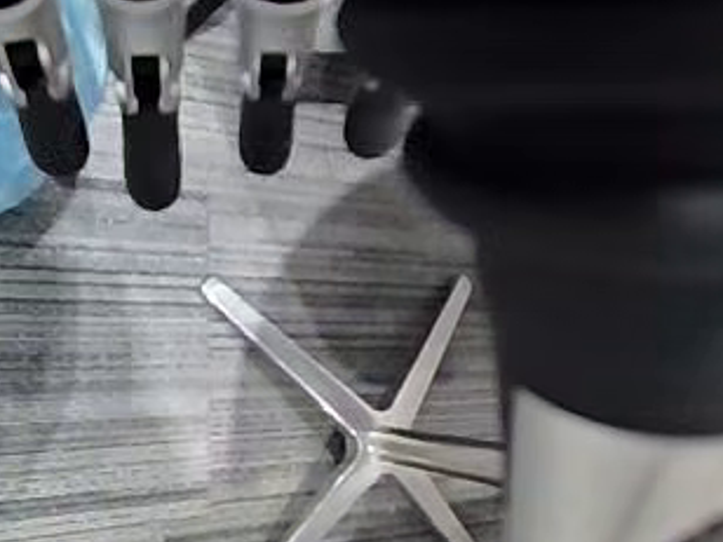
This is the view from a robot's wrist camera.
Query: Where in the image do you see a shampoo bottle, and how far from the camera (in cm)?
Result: The camera can't see the shampoo bottle from here.
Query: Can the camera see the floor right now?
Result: Yep
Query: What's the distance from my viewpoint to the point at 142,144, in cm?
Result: Maybe 15.5 centimeters.
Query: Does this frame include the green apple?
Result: Nope
